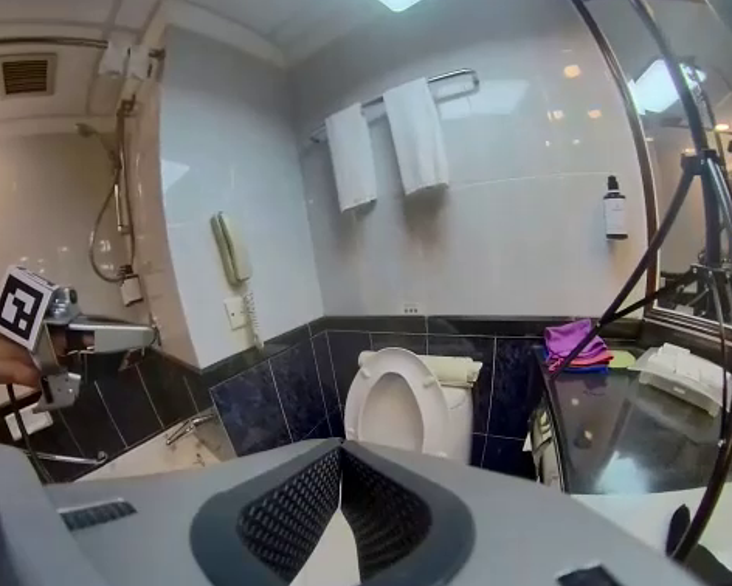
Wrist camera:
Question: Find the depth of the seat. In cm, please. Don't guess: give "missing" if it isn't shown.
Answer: 68.3 cm

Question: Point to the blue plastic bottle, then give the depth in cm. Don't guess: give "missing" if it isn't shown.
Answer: missing

